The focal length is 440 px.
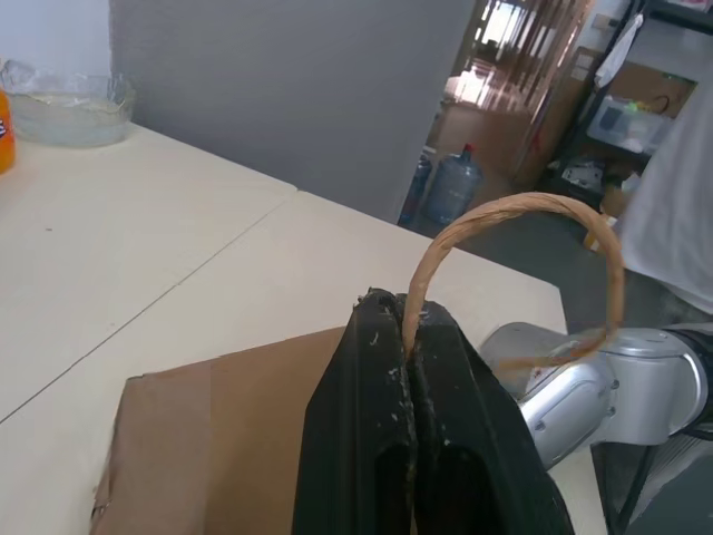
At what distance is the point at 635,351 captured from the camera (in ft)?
0.764

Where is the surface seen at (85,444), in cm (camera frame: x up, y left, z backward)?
(-10.1, 15.8, -25.2)

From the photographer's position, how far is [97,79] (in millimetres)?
658

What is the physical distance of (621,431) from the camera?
0.233 metres

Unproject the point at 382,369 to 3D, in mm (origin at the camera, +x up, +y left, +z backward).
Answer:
(-15, -4, -66)

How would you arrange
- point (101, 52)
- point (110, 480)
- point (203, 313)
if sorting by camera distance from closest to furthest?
point (110, 480)
point (203, 313)
point (101, 52)

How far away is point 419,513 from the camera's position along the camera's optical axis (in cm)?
6.2

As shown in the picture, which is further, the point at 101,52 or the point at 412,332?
the point at 101,52

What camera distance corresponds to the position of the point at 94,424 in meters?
0.264

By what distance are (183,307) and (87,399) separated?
10.8 cm

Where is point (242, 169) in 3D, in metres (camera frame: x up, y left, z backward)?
(0.146, 0.164, -0.632)

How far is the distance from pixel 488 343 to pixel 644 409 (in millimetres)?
88

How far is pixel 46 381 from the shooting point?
0.278 m

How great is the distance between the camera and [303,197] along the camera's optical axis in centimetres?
60.7

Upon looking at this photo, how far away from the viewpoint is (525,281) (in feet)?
2.065

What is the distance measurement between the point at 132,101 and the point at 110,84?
0.107m

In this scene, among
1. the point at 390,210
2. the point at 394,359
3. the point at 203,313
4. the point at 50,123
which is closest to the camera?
the point at 394,359

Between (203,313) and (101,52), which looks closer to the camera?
(203,313)

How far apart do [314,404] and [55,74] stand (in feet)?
2.445

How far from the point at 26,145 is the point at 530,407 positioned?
60.9 cm

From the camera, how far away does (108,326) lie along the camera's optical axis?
1.079 feet

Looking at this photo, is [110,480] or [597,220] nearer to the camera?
[597,220]

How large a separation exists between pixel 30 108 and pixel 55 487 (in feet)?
1.524
